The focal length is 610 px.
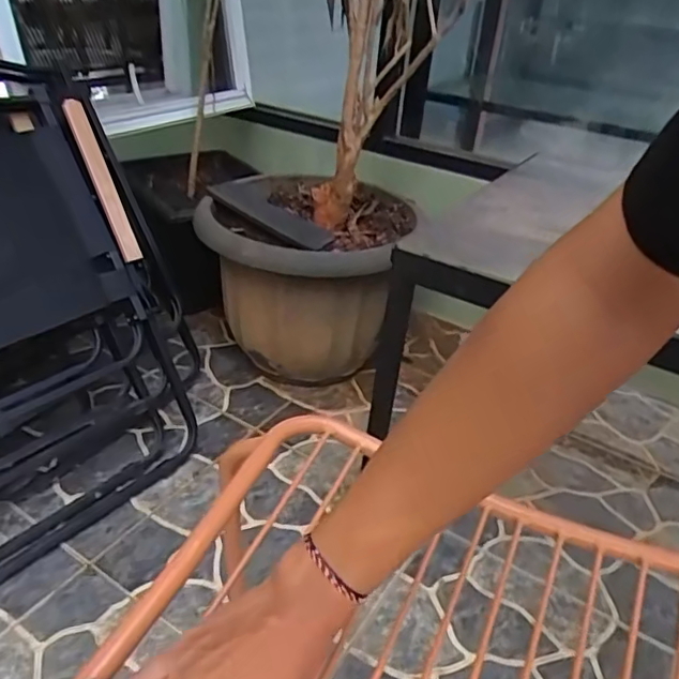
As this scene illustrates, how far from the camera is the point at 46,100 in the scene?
102.2 cm

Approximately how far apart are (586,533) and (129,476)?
0.829 m

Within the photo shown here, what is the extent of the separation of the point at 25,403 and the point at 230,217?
535 millimetres

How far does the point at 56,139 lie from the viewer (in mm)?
1028

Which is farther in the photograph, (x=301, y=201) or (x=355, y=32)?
(x=301, y=201)

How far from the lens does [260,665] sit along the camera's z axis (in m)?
0.343

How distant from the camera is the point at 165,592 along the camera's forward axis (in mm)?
439

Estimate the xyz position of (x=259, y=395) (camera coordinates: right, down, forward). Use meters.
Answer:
(-0.175, 0.123, 1.335)

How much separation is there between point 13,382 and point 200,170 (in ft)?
2.429

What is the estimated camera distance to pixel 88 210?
41.16 inches

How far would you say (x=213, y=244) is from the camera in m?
1.128

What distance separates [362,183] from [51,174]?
72.7 centimetres

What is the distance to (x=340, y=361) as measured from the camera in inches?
54.09

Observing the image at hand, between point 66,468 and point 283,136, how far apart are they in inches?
46.79

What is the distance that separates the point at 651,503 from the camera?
117.4 cm

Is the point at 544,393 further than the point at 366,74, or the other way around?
the point at 366,74

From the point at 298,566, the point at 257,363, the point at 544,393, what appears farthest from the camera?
the point at 257,363

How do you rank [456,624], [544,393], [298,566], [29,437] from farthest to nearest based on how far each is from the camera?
1. [29,437]
2. [456,624]
3. [298,566]
4. [544,393]

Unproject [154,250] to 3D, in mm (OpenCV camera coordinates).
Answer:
(-397, -192, 1308)

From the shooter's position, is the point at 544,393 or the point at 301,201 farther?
the point at 301,201

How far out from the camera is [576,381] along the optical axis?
1.041ft

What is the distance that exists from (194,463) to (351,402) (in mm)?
370

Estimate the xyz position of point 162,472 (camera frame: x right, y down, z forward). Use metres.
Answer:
(-0.324, 0.244, 1.114)
